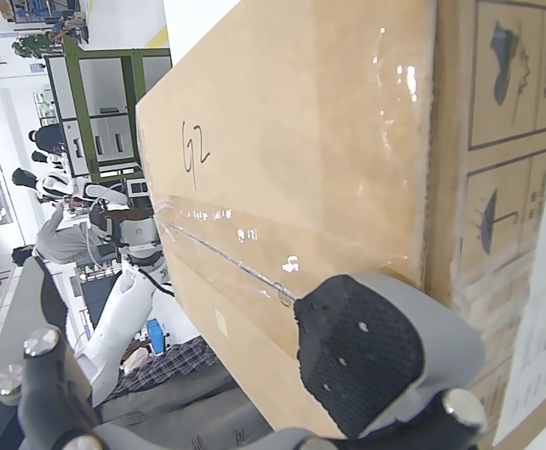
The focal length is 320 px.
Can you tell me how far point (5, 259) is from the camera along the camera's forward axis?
601.7cm

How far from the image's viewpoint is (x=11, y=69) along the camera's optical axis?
5396mm

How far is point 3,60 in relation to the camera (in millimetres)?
5261

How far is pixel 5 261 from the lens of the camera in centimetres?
601.9

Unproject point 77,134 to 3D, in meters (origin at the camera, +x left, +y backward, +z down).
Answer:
(1.114, -1.676, -0.524)

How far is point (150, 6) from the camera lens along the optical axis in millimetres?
2350

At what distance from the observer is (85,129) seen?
1.513 metres

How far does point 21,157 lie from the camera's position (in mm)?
5625

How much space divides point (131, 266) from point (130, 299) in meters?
0.074

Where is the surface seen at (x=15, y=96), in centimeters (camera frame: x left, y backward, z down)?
(489.0, -533.7, -250.4)

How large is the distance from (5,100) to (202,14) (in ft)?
23.674

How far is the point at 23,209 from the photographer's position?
558.7 cm

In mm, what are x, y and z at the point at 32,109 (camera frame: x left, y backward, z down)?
(4648, -5498, -2288)

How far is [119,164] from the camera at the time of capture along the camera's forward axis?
180.4 cm
